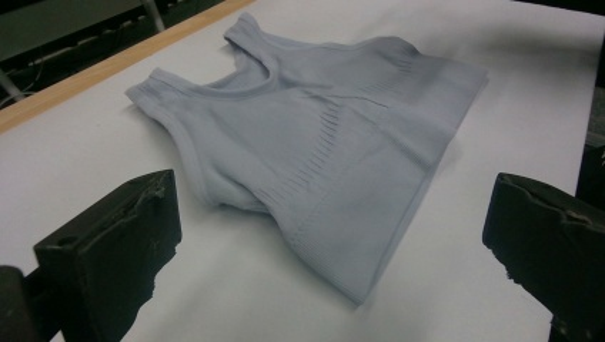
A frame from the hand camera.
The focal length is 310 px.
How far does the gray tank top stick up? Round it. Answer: 4 centimetres
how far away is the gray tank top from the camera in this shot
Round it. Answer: 25 centimetres
